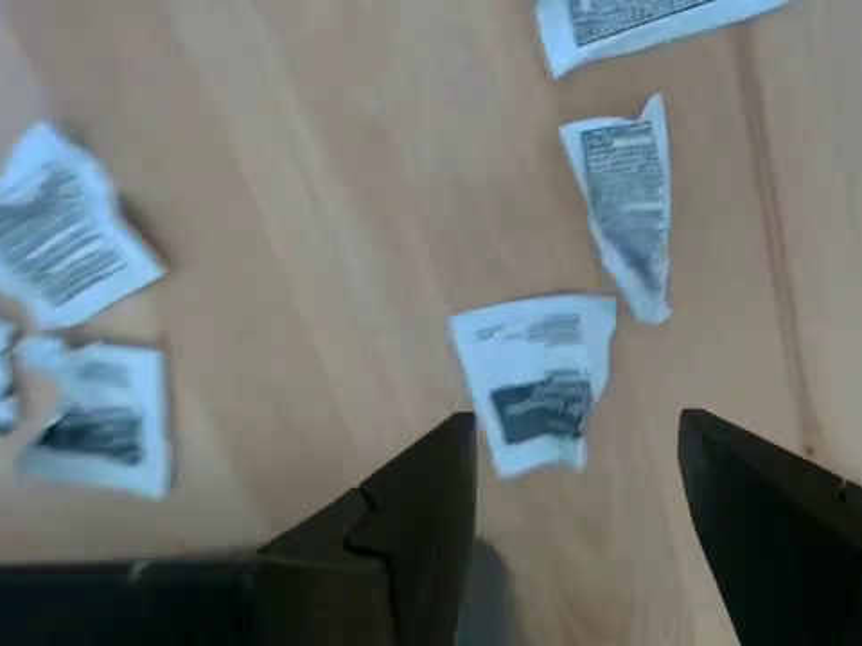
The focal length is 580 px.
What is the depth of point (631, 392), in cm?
18.1
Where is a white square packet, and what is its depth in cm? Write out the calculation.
Pixel: (534, 375)
Edges: (470, 394), (609, 374)
Span in pixels = sqrt((609 - 470)^2 + (394 - 374)^2) = 140 px
Real span: about 4.4 cm
Depth = focal length * real span / span in pixels = 580 * 4.4 / 140 = 18.2 cm
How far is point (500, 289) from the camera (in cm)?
17.3
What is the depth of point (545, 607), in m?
0.214
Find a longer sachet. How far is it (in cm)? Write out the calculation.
Pixel: (624, 205)
Edges: (611, 116), (667, 294)
Span in pixels = sqrt((667 - 611)^2 + (294 - 116)^2) = 187 px
Real span: about 5.2 cm
Depth = focal length * real span / span in pixels = 580 * 5.2 / 187 = 16.1 cm
